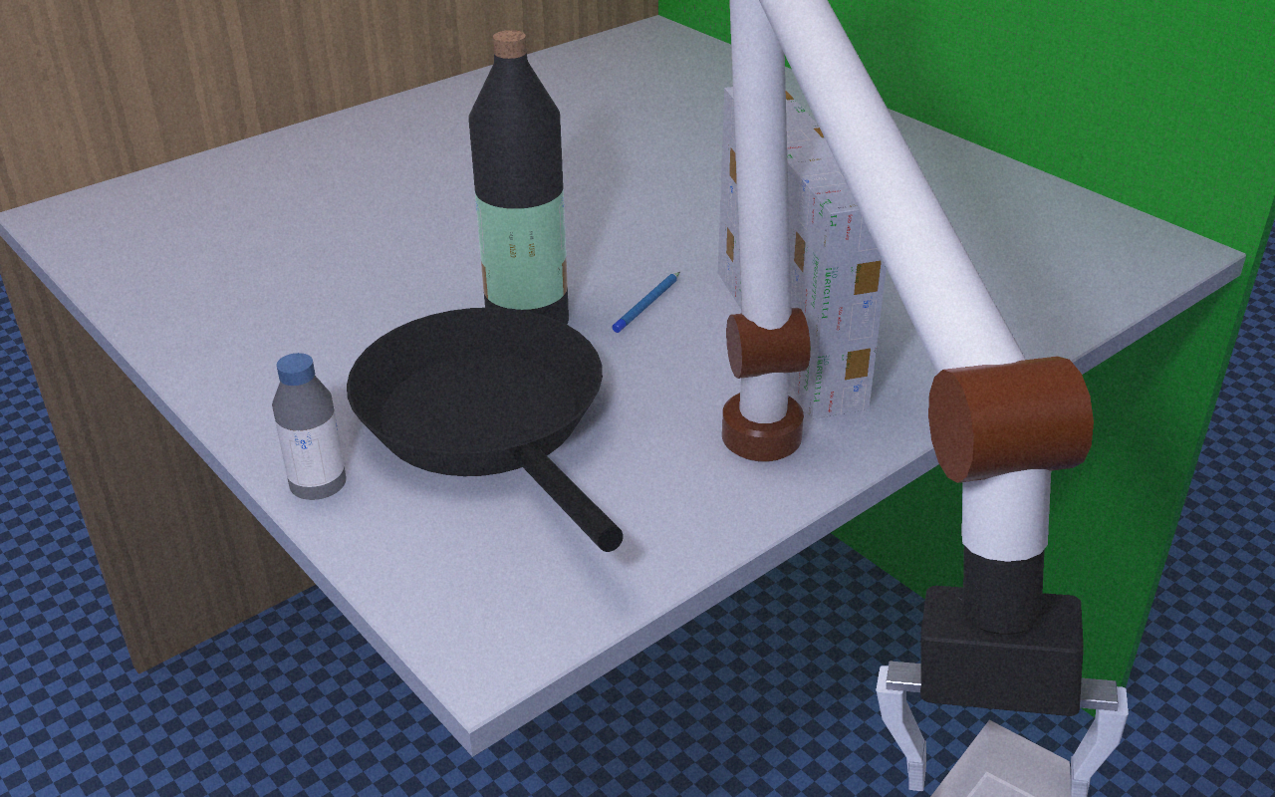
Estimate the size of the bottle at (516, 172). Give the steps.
True size ≈ 27.7 cm
Edge pixels: (510, 30), (522, 308)
Size in pixels = sqrt((522 - 510)^2 + (308 - 30)^2) = 278 px
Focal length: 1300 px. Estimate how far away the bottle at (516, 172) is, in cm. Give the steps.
Distance = focal length * true size / size in pixels = 1300 * 27.7 / 278 = 129.5 cm
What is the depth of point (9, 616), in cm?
216.3
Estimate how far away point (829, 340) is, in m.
1.190
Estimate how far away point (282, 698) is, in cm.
201.6
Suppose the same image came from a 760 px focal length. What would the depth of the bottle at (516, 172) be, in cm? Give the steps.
Distance = focal length * true size / size in pixels = 760 * 27.7 / 278 = 75.7 cm
